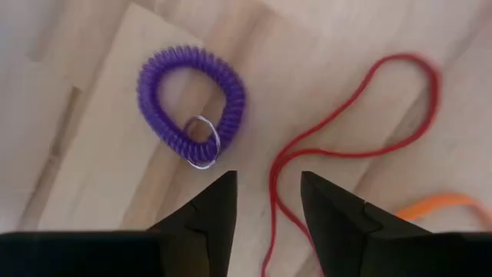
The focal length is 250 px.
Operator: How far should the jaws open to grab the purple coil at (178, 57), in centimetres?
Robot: 5.4 centimetres
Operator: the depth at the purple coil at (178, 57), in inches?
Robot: 4.5 inches
